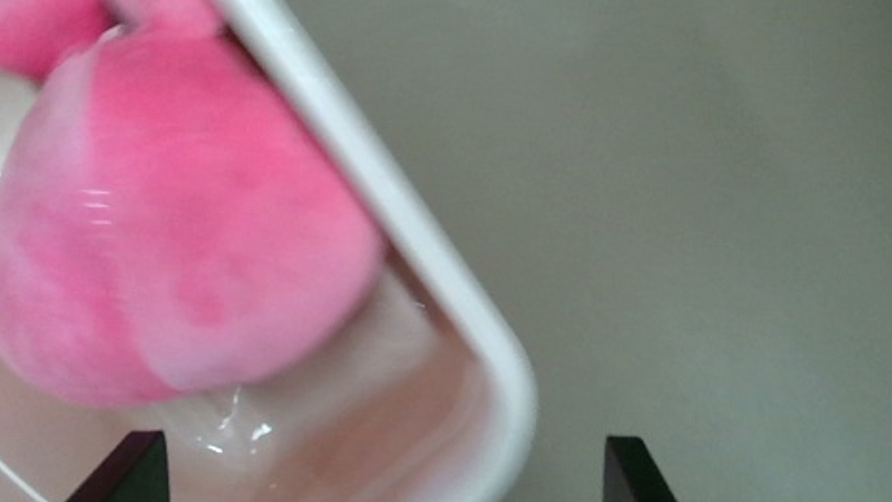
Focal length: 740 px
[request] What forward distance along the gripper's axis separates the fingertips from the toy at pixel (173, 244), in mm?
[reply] 126
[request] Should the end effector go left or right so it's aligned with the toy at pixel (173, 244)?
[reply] left
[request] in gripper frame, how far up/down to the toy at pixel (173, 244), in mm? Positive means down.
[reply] -23
